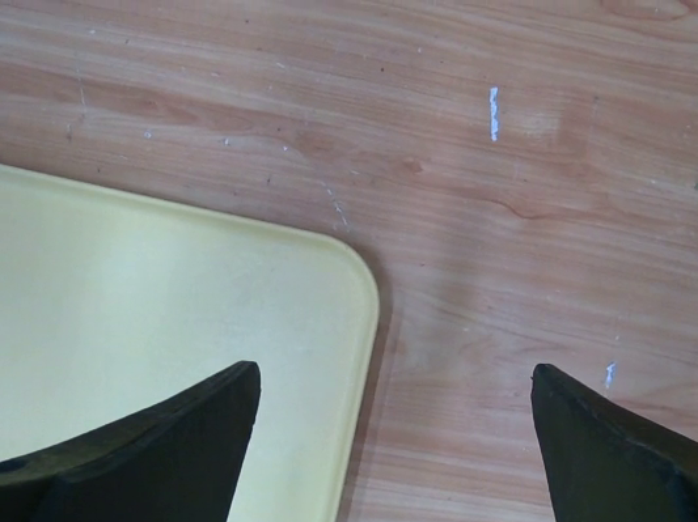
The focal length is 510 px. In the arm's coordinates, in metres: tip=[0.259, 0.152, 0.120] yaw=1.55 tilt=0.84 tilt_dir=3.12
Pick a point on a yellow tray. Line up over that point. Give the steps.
Yellow tray: at (135, 295)
Where the gripper would land: (402, 343)
Gap right in the picture ≈ -0.135 m
Gap up in the picture ≈ 0.024 m
Picture right, in the arm's axes = (cos(yaw), sin(yaw)) = (cos(1.55), sin(1.55)) = (0.021, 1.000)
Picture up, in the arm's axes = (-sin(yaw), cos(yaw)) = (-1.000, 0.021)
Move = gap right × picture right + gap up × picture up = -0.135 × (0.021, 1.000) + 0.024 × (-1.000, 0.021) = (-0.027, -0.134) m
Goal = tip + move = (0.259, 0.152) + (-0.027, -0.134) = (0.232, 0.018) m
Length of the move = √((-0.027)² + (-0.134)²) = 0.137 m
Lined up before moving (within 0.02 m)? 0.137 ≥ 0.02, so no
